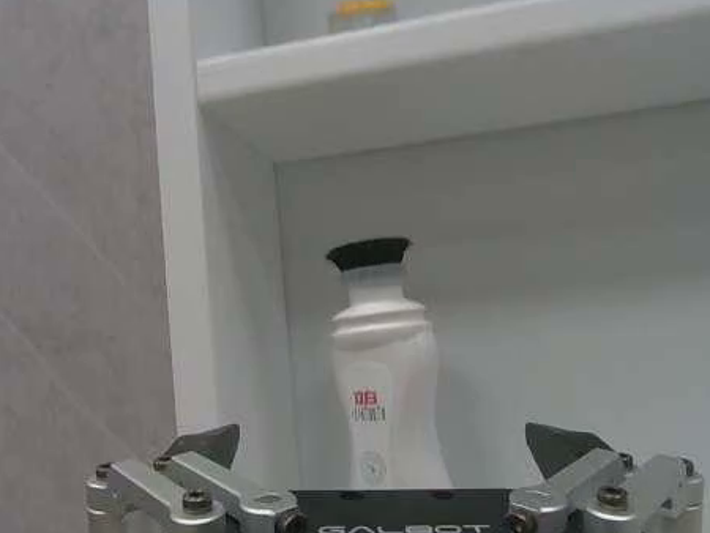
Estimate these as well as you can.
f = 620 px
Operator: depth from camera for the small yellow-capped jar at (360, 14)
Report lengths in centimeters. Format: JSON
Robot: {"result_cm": 29.3}
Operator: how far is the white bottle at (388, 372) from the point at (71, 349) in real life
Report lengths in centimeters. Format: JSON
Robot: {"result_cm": 21.3}
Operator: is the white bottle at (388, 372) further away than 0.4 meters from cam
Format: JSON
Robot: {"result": false}
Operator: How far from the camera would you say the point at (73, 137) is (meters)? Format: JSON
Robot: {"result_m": 0.364}
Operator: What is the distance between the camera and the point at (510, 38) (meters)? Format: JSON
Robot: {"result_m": 0.225}
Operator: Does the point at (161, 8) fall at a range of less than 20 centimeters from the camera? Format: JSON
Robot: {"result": false}
